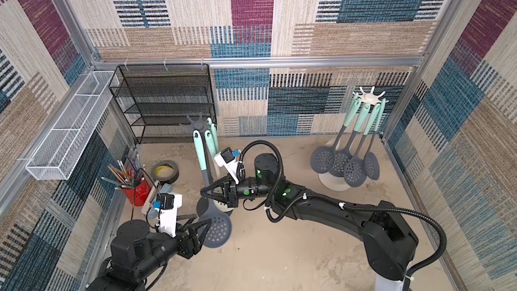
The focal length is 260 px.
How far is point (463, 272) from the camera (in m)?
0.831
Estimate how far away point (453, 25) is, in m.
0.844
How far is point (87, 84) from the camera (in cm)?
88.5
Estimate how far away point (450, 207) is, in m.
0.878
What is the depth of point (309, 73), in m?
1.021
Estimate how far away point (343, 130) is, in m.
0.842
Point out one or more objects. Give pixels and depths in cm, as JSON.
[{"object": "grey skimmer", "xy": [341, 156], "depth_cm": 95.7}, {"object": "grey skimmer", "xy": [322, 158], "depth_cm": 97.3}, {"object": "grey skimmer", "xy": [371, 164], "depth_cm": 95.5}, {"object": "grey skimmer", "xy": [355, 171], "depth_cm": 93.5}, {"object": "white wire mesh basket", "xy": [58, 156], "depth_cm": 71.9}, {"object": "black wire mesh shelf", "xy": [158, 100], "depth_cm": 110.2}]
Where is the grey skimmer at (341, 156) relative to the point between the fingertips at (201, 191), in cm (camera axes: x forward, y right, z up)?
23.6, 46.5, 10.2
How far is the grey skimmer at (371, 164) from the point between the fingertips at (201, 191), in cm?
62.3
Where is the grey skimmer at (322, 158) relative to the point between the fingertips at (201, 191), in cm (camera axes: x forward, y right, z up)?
25.2, 40.2, 9.7
